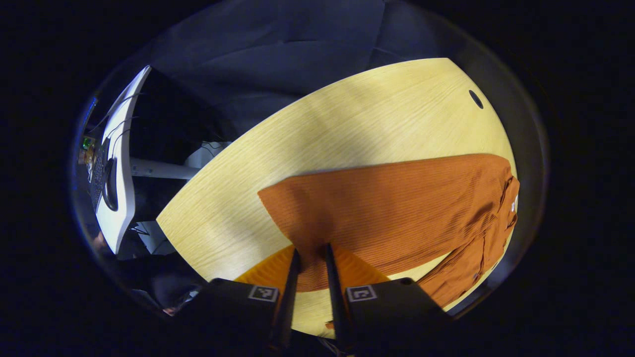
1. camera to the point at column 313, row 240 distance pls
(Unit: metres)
about 0.126 metres
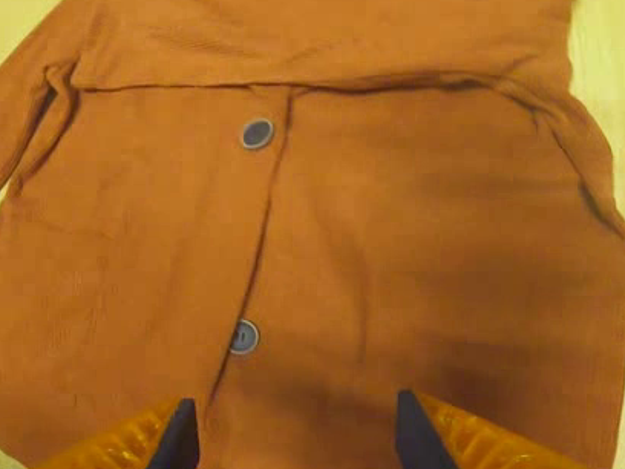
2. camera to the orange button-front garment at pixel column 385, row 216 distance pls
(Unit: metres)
about 0.261 metres
